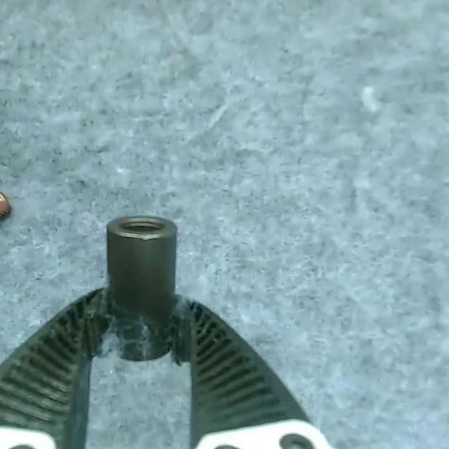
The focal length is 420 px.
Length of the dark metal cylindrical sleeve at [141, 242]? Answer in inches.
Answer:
1.5
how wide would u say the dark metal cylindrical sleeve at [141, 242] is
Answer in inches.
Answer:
0.7
